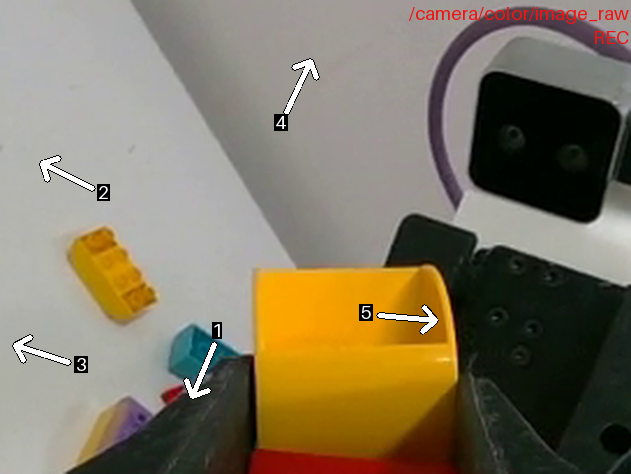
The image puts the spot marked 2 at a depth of 654 mm.
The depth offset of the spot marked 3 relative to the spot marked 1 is 415 mm.
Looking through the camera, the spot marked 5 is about 149 mm away.
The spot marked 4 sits 851 mm from the camera.
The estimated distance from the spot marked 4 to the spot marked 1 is 744 mm.
